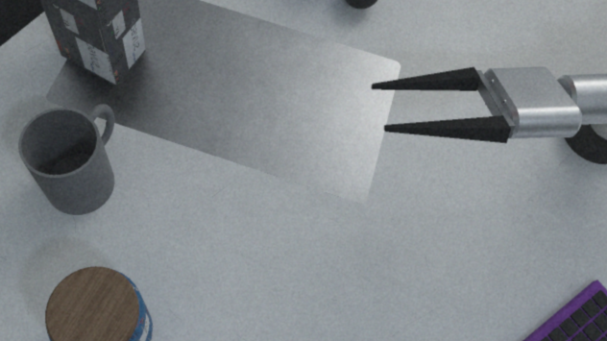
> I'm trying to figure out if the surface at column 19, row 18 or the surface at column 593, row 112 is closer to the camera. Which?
The surface at column 593, row 112.
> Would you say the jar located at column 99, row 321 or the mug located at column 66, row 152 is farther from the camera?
The mug.
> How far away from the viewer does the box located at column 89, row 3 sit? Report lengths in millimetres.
597 mm.
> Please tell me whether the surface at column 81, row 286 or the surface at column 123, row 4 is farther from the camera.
The surface at column 123, row 4.
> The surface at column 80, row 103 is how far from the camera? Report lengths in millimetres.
720 mm.
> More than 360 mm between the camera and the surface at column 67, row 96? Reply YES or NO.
YES.
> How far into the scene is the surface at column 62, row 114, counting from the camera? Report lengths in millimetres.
602 mm.
